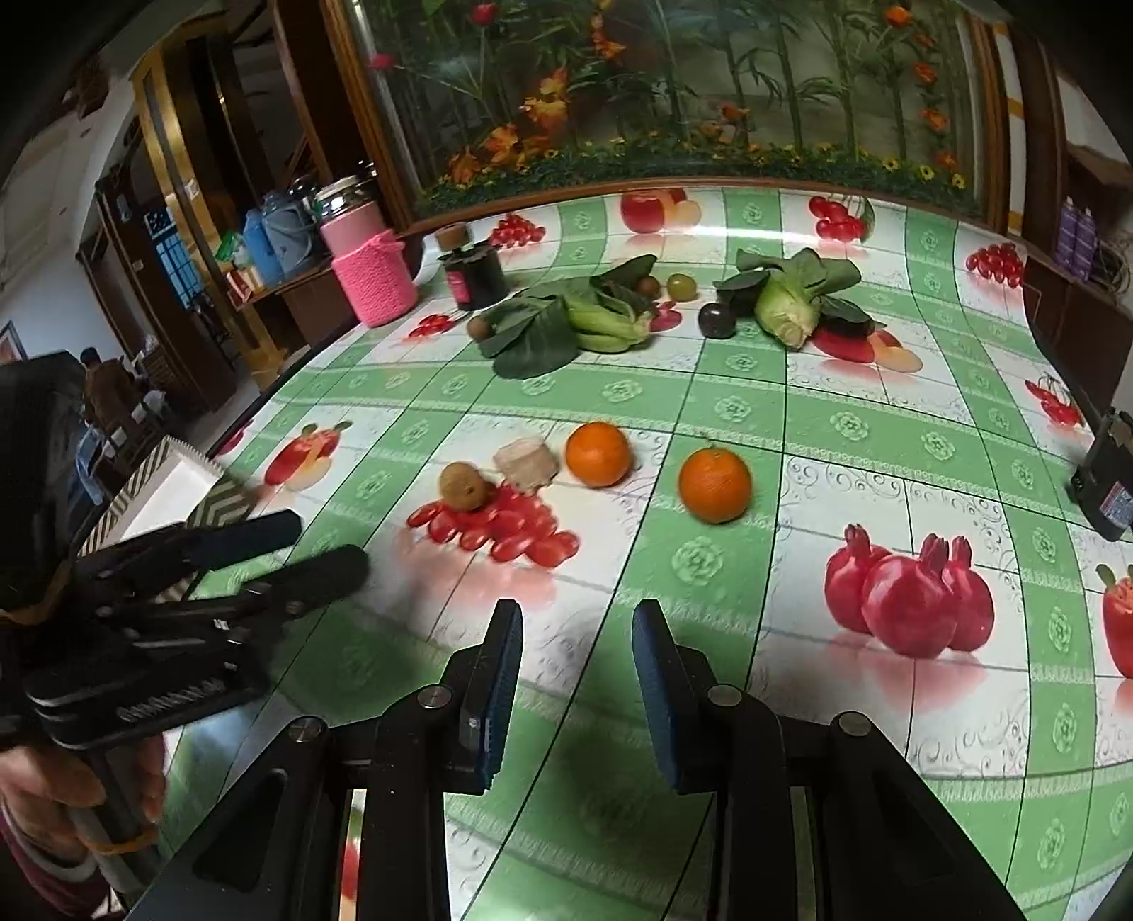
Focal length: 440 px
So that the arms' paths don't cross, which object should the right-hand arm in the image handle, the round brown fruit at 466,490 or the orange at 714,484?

the orange

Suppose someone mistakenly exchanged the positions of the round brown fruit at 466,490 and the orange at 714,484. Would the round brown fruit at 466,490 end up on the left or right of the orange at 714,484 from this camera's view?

right

